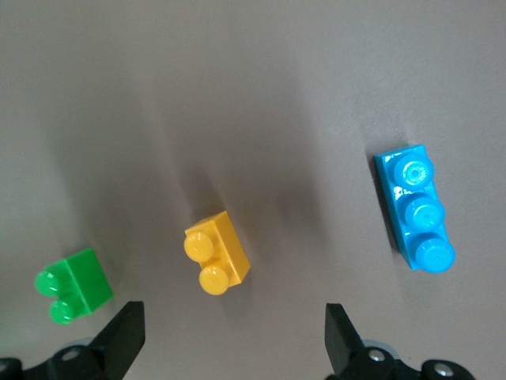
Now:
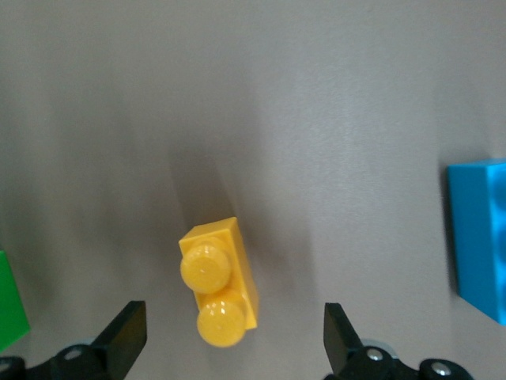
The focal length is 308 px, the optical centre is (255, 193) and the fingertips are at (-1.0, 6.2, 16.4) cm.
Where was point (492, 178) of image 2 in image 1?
[386, 165]
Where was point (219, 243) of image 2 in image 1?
[208, 230]
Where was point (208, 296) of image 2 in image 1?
[205, 264]
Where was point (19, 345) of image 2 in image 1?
[109, 306]
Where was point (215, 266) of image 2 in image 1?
[204, 245]
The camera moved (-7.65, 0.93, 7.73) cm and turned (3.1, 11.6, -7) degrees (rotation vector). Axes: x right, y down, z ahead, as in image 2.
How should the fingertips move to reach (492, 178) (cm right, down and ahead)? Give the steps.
Same point in image 1: (386, 165)
Lens distortion: small
Without the rotation = (386, 165) rotated by (-3.1, -11.6, 7) degrees = (319, 194)
Shift in x = 319 − 492 = -173 px
Pixels from centre = 319 − 255 = 64 px
Depth = (focal length × move right − pixels from centre × move ahead) / shift = (308 × (-7.65) − 64 × 7.73) / (-173) = (-2356.2 − 494.72) / (-173) = -2850.92 / (-173) = 16.5 cm
Right of the camera ≈ 12.9 cm
Down from the camera ≈ -0.8 cm
Offset = (right, down, depth) − fingertips = (12.9, -0.8, 16.5) − (-1.0, 6.2, 16.4) = (13.9, -7.0, 0.1) cm
Would closing now pinch that exact spot? no
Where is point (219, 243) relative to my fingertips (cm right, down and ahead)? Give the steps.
Same point in image 1: (208, 230)
Lens distortion: small
Without the rotation = (208, 230) rotated by (-3.1, -11.6, 7) degrees = (135, 239)
Shift in x = 135 − 219 = -84 px
Pixels from centre = 135 − 255 = -120 px
Depth = (focal length × move right − pixels from centre × move ahead) / shift = (308 × (-7.65) − (-120) × 7.73) / (-84) = (-2356.2 − (-927.6)) / (-84) = -1428.6 / (-84) = 17.0 cm
Right of the camera = (x − centre x) × depth / focal length = (219 − 255) × 17.0 / 308 = -2.0 cm
Down from the camera = (y − centre y) × depth / focal length = (243 − 193) × 17.0 / 308 = 2.8 cm
Offset = (right, down, depth) − fingertips = (-2.0, 2.8, 17.0) − (-1.0, 6.2, 16.4) = (-1.0, -3.4, 0.6) cm
Would closing now pinch that exact spot? no
